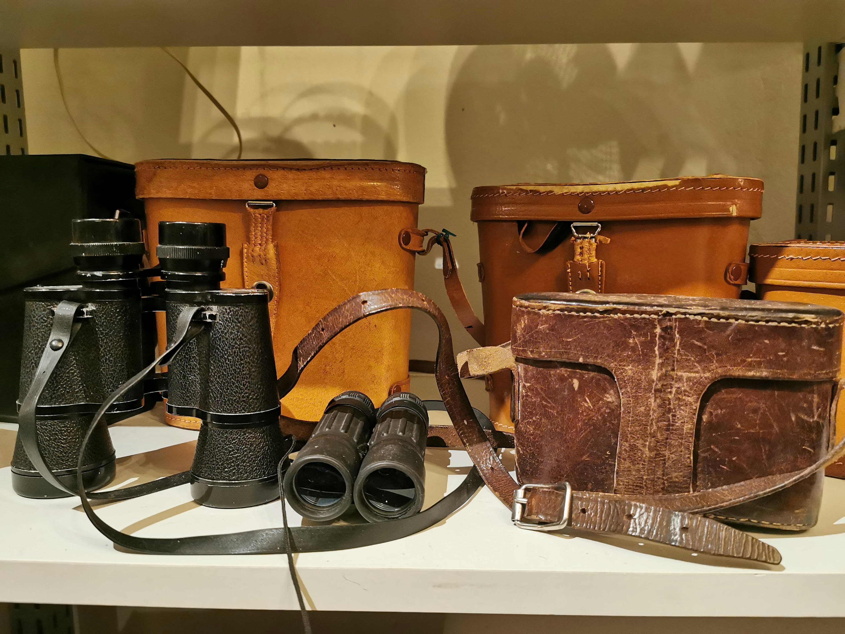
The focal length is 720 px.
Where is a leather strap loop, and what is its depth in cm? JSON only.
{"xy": [262, 254], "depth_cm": 49.9}
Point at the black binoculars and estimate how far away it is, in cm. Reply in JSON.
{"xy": [126, 347], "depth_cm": 41.9}
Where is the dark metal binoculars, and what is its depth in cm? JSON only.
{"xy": [221, 369], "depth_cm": 39.2}
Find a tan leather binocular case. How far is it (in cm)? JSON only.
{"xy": [608, 245], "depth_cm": 48.2}
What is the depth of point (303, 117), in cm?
67.0
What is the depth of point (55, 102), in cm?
68.3
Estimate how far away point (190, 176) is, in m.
0.502
